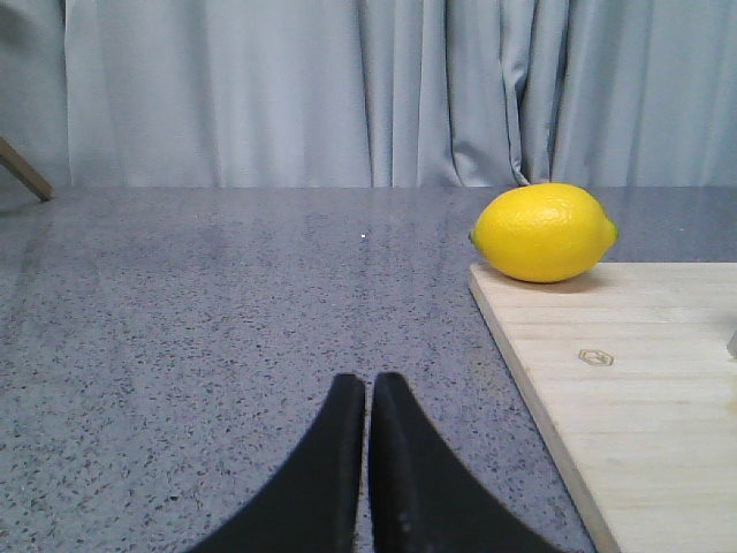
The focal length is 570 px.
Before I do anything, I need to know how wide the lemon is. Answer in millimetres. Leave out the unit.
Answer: 73
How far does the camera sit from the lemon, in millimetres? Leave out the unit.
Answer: 357
